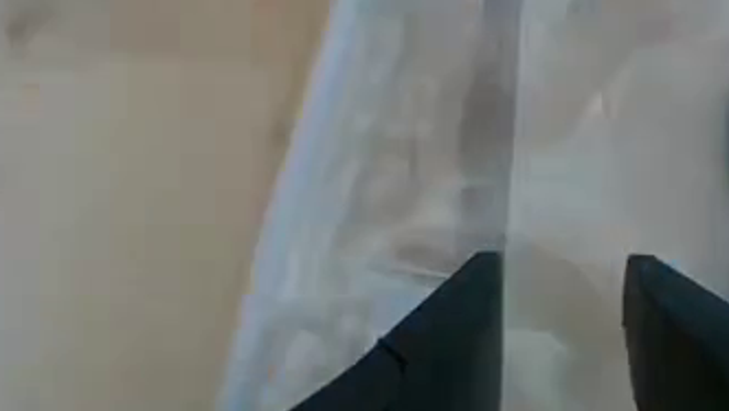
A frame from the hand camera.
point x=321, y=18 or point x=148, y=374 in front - point x=148, y=374
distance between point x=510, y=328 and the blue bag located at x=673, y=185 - 4.6 centimeters
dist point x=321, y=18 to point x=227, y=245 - 5.3 centimeters
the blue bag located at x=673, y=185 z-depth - 13.9 centimeters
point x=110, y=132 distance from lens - 15.3 centimeters
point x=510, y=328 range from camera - 13.3 centimeters
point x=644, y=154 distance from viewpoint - 14.2 centimeters
